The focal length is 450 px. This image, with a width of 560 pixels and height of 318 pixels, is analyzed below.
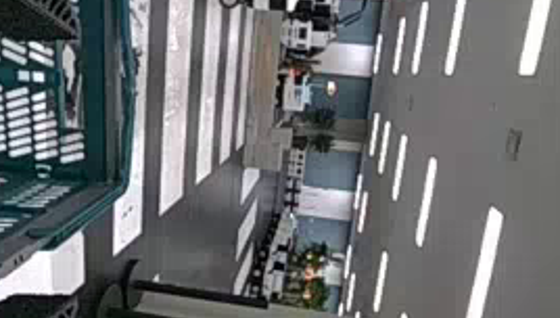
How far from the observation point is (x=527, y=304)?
3317mm

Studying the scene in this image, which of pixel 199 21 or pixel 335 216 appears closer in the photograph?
pixel 199 21

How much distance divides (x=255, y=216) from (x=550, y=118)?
6.323m

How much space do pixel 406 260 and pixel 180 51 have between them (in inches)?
207.63

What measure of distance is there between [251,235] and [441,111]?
430.6cm

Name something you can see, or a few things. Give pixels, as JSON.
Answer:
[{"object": "basket", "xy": [118, 76]}]

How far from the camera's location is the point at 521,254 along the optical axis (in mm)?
3512

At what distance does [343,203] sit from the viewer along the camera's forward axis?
14.263 metres

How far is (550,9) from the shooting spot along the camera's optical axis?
357.5 centimetres

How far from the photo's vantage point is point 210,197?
15.640 feet

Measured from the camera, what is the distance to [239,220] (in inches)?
277.11

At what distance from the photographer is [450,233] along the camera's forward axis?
5237mm

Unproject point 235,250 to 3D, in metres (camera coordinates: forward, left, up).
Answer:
(6.924, 0.703, -1.402)

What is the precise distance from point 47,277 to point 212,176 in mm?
4249

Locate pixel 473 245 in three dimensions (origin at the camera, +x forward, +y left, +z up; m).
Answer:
(4.517, -1.863, -0.846)

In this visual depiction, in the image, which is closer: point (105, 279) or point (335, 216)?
point (105, 279)

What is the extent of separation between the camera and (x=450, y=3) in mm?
6548

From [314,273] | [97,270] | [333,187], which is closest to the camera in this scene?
[97,270]
